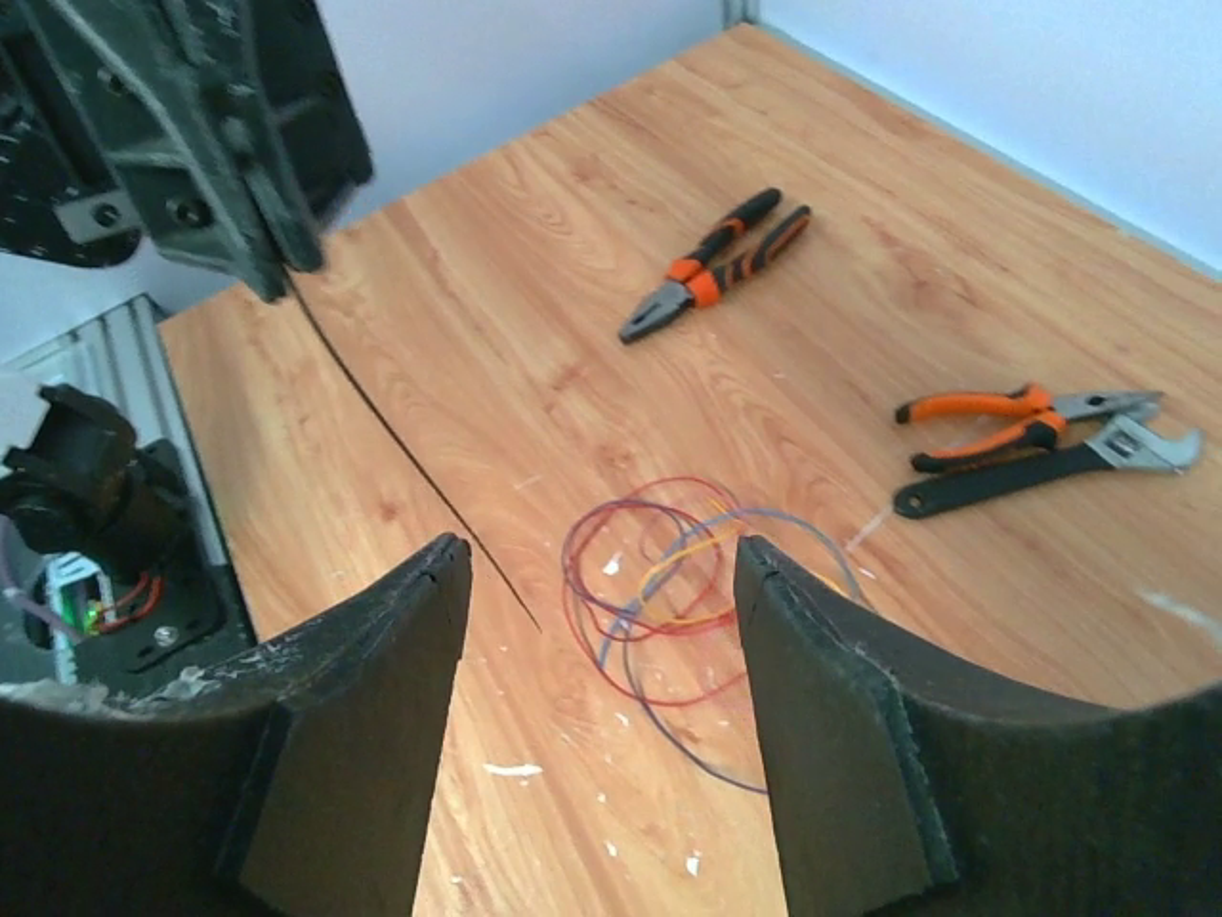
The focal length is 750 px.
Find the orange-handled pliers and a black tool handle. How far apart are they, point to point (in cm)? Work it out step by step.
Orange-handled pliers: pixel (1041, 411), depth ≈ 47.7 cm
Black tool handle: pixel (927, 497), depth ≈ 47.0 cm
Difference across the image ≈ 9.6 cm
Depth difference = 47.7 − 47.0 = 0.7 cm
Total distance = √(difference across the image² + depth difference²) = √(9.6² + 0.7²) = 9.6 cm
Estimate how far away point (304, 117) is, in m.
0.18
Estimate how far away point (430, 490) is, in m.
0.55
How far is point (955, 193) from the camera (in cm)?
62.6
